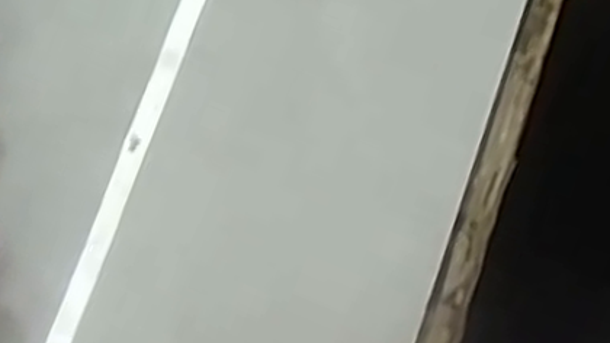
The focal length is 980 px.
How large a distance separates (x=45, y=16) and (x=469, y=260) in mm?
101

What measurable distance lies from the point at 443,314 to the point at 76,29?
0.313 ft

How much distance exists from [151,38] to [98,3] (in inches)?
0.54

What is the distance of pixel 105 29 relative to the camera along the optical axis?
0.206m

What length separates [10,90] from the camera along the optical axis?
19.9 centimetres

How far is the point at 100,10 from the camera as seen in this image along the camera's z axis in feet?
0.676

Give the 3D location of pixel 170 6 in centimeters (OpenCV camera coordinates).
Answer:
(-2.9, -3.5, 20.9)

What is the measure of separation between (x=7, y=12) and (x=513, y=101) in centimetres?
10.7

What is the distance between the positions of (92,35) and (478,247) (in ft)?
0.297

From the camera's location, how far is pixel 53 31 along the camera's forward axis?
20.4 cm

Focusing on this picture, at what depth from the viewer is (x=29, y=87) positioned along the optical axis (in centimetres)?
20.0

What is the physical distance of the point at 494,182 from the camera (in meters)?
0.207

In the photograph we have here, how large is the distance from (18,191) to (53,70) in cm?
2.7

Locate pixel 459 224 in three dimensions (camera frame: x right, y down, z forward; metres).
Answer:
(0.031, 0.011, 0.206)

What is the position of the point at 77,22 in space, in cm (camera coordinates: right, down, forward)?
(-4.8, -3.2, 20.5)

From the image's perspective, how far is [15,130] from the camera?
196 mm

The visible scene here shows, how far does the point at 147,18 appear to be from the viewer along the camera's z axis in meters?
0.208

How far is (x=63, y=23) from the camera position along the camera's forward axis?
0.670 ft
